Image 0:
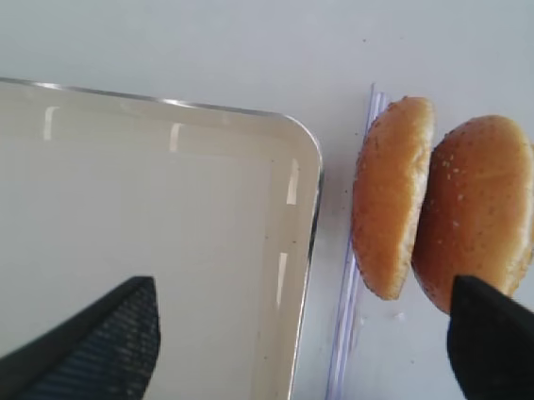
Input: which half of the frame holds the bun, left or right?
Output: right
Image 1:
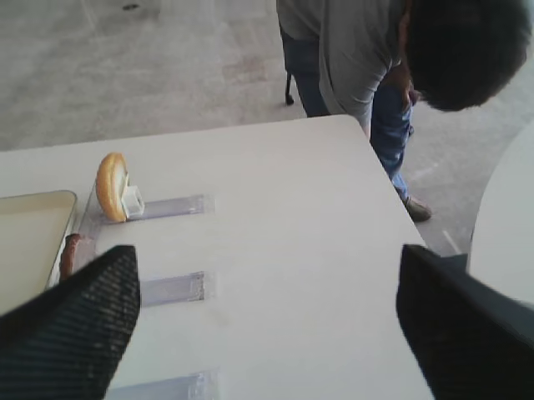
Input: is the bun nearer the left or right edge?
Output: left
